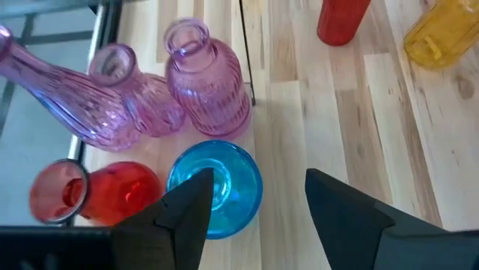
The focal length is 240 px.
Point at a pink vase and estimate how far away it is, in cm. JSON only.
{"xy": [203, 70], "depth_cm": 16.9}
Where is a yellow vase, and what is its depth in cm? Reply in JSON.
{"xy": [443, 34], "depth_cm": 26.2}
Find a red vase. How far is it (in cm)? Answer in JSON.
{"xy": [343, 12], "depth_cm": 27.8}
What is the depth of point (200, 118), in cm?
21.2
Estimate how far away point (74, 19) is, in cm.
159.5
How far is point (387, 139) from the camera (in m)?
0.285
